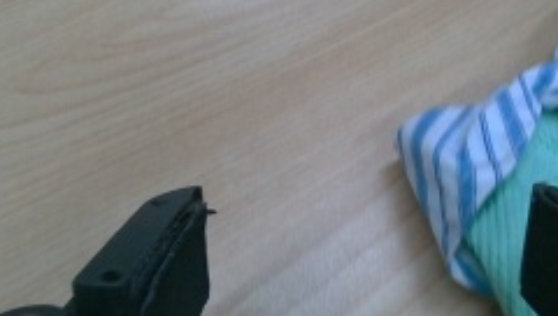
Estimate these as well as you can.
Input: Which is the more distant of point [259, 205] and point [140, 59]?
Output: Point [140, 59]
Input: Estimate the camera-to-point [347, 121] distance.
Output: 6.6 inches
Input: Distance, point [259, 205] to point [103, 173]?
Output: 1.9 inches
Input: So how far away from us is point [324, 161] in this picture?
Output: 6.3 inches
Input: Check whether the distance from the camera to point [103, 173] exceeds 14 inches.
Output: No
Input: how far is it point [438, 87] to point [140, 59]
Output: 4.1 inches
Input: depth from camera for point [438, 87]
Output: 6.8 inches
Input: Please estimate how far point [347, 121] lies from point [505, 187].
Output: 2.1 inches
